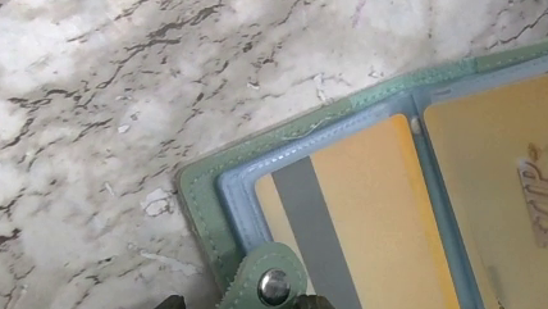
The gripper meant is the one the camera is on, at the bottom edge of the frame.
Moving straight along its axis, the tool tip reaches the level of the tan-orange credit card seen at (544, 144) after 3.4 cm.
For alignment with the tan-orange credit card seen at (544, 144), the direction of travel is right.
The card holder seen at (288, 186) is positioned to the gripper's right.
